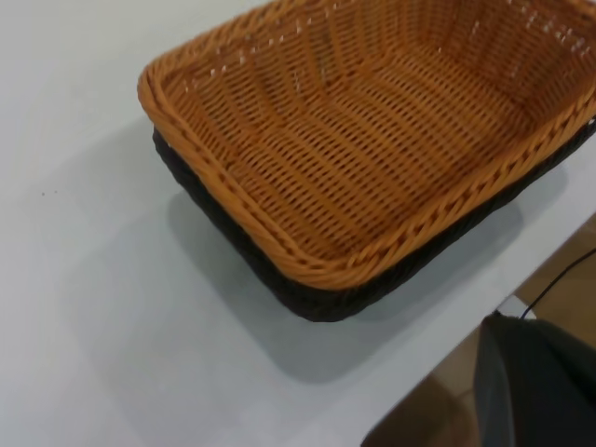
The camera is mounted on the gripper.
Operator: From where this photo was taken, how far away is the spot at (475, 290)?
Robot: ~464 millimetres.
Operator: Estimate the camera's range to the spot at (256, 181).
Robot: ~454 millimetres.
Operator: How far do you reckon the spot at (487, 39) is from the stacked brown basket at (372, 139)?
Robot: ~135 millimetres.
Operator: Estimate depth: the spot at (176, 50).
Robot: ~392 millimetres.
Operator: How far away from the viewer does the stacked brown basket at (372, 139) sit?
Robot: ~493 millimetres.
